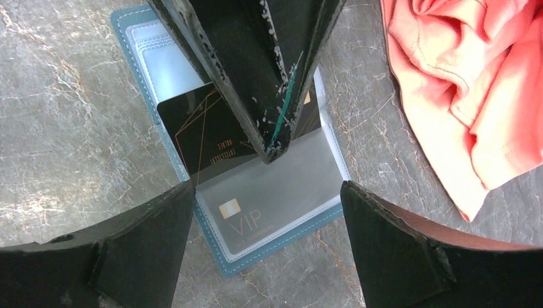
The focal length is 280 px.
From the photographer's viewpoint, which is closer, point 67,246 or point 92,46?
point 67,246

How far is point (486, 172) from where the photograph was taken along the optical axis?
25.3cm

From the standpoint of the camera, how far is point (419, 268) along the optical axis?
72 mm

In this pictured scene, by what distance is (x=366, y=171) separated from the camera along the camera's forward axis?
209 millimetres

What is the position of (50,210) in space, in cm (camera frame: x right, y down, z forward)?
(-10.7, 2.7, 13.4)

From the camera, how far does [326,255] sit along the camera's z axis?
0.201 metres

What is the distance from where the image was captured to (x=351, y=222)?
0.429ft

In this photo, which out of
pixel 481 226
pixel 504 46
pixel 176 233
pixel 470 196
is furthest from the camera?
pixel 481 226

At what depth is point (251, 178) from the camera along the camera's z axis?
0.172 m

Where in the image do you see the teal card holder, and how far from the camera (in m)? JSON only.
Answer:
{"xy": [144, 52], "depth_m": 0.142}

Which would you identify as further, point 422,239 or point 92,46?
point 92,46

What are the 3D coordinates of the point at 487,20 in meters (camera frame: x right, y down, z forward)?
(0.150, -0.092, 0.189)

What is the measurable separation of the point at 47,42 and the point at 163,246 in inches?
4.34

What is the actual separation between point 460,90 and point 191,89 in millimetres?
188

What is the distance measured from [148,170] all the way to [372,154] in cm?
15.6

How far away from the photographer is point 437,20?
0.204m

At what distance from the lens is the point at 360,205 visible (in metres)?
0.118

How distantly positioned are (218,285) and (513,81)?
288mm
